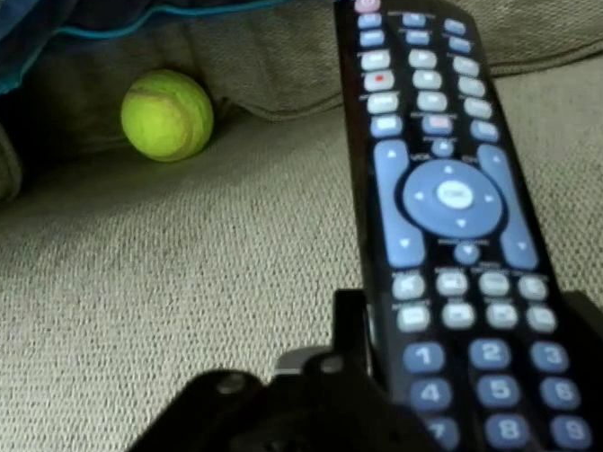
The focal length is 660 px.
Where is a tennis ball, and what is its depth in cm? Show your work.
Pixel: (167, 115)
Edge pixels: (119, 115), (213, 115)
Apparent span = 213 - 119 = 94 px
Real span ≈ 6.4 cm
Distance = focal length * real span / apparent span = 660 * 6.4 / 94 = 44.9 cm
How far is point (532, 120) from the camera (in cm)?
33.3
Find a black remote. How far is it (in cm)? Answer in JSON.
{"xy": [456, 194], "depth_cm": 17.3}
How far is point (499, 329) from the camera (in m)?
0.152
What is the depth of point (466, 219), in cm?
16.9
